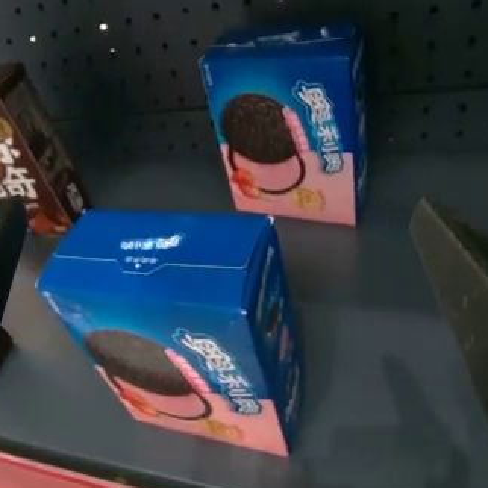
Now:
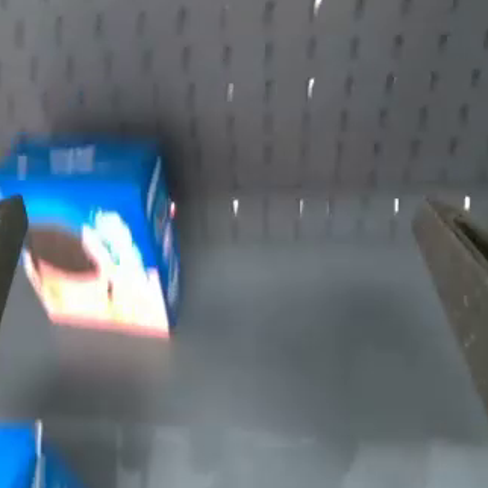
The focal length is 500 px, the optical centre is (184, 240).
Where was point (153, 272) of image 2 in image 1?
[348, 156]
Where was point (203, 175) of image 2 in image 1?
[397, 74]
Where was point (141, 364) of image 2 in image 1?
[326, 254]
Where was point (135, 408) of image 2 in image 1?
[321, 290]
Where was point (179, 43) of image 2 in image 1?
out of view
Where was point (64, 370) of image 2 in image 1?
hidden
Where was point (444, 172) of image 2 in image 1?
out of view
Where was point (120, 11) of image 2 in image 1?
out of view
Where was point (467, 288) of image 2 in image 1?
on the gripper
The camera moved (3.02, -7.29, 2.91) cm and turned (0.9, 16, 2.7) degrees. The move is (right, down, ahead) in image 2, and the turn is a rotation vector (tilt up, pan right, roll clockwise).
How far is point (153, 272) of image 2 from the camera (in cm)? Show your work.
Same point in image 1: (348, 156)
Lens distortion: small
With the camera's turn undone = (348, 156) rotated by (-0.9, -16, -2.7) degrees = (199, 164)
Parallax in y = 164 − 272 = -108 px
Pixels from centre = 164 − 240 = -76 px
Depth = (focal length × move down − pixels from centre × move ahead) / parallax = (500 × (-7.29) − (-76) × 2.91) / (-108) = (-3645 − (-221.16)) / (-108) = -3423.84 / (-108) = 31.7 cm
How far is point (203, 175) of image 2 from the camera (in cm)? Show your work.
Same point in image 1: (397, 74)
Lens distortion: small
With the camera's turn undone = (397, 74) rotated by (-0.9, -16, -2.7) degrees = (238, 88)
Parallax in y = 88 − 175 = -87 px
Pixels from centre = 88 − 240 = -152 px
Depth = (focal length × move down − pixels from centre × move ahead) / parallax = (500 × (-7.29) − (-152) × 2.91) / (-87) = (-3645 − (-442.32)) / (-87) = -3202.68 / (-87) = 36.8 cm
